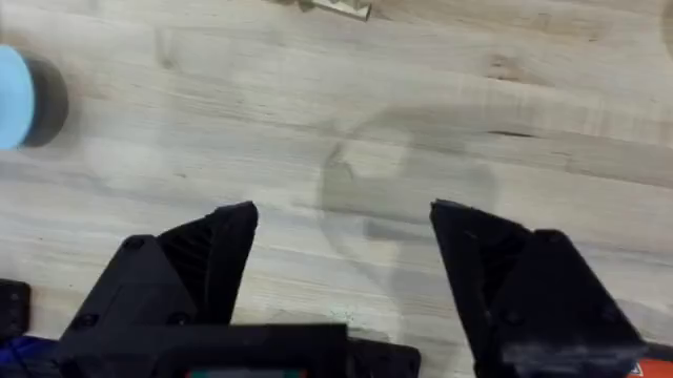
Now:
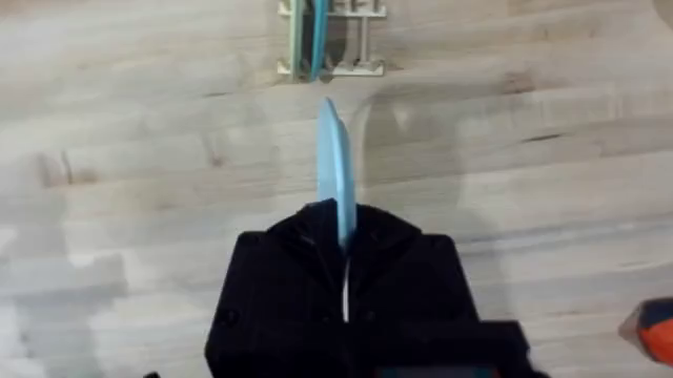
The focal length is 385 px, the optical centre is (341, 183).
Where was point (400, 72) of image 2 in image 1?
[384, 22]
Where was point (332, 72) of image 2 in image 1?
[312, 0]
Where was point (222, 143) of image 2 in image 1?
[175, 45]
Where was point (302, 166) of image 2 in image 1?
[255, 94]
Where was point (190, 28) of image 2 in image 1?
out of view
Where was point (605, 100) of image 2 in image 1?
[586, 112]
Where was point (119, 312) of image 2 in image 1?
[17, 199]
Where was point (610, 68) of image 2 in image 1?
[600, 80]
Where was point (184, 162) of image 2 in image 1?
[129, 54]
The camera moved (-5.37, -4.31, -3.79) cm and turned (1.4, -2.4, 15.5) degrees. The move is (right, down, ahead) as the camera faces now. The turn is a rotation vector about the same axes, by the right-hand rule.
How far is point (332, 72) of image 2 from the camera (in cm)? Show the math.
Match in image 1: (312, 0)
Lens distortion: small
With the camera's turn undone = (312, 0) rotated by (-1.4, 2.4, -15.5) degrees = (282, 24)
Parallax in x = 282 - 332 = -50 px
Pixels from centre = 282 - 341 = -59 px
Depth = (focal length · move right - pixels from centre · move ahead) / parallax = (385 · (-5.37) - (-59) · (-3.79)) / (-50) = (-2067.45 - 223.61) / (-50) = -2291.06 / (-50) = 45.8 cm
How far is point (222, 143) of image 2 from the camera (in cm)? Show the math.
Match in image 1: (175, 45)
Lens distortion: small
With the camera's turn undone = (175, 45) rotated by (-1.4, 2.4, -15.5) degrees = (166, 104)
Parallax in x = 166 - 222 = -56 px
Pixels from centre = 166 - 341 = -175 px
Depth = (focal length · move right - pixels from centre · move ahead) / parallax = (385 · (-5.37) - (-175) · (-3.79)) / (-56) = (-2067.45 - 663.25) / (-56) = -2730.7 / (-56) = 48.8 cm
